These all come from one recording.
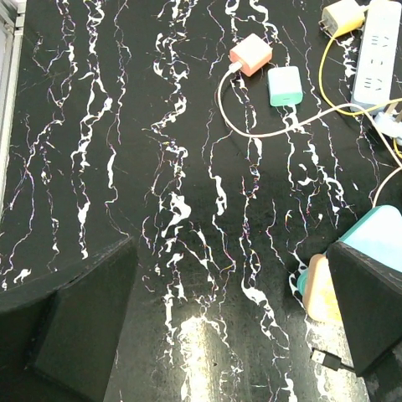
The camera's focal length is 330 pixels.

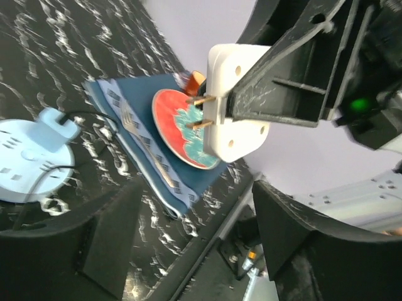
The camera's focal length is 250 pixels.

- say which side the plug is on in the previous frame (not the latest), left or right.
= right
